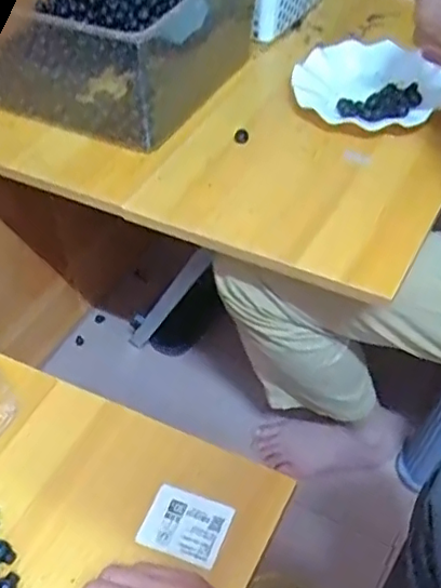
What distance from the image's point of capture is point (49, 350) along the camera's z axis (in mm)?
1210

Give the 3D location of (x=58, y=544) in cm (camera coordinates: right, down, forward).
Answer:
(-11.6, 18.0, 44.8)

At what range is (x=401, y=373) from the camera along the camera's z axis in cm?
93.7

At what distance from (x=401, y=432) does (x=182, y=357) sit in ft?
1.389

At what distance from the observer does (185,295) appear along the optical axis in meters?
1.092

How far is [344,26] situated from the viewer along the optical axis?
3.121ft

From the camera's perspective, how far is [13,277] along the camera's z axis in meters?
1.083

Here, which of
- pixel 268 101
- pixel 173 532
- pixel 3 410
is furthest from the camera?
pixel 268 101

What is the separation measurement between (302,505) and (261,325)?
366 mm

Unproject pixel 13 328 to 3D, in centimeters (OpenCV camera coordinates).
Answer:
(-36.1, 6.2, 113.3)

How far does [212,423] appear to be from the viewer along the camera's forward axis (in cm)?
127.3

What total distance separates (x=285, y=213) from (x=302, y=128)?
119 millimetres

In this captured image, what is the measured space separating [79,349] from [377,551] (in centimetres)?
65.5

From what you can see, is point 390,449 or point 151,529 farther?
point 390,449

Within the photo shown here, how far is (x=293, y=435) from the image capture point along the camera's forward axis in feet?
3.337

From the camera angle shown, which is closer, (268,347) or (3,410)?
(3,410)

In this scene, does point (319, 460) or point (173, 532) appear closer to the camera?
point (173, 532)

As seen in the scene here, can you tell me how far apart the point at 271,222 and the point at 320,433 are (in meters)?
0.414

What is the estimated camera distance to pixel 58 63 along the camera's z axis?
867 mm

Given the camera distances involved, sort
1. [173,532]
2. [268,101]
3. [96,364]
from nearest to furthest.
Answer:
[173,532] → [268,101] → [96,364]

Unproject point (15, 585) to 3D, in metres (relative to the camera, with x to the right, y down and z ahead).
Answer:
(-0.139, 0.197, 0.419)

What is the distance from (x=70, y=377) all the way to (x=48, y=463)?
2.556 feet

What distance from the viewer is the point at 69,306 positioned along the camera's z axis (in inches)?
46.80
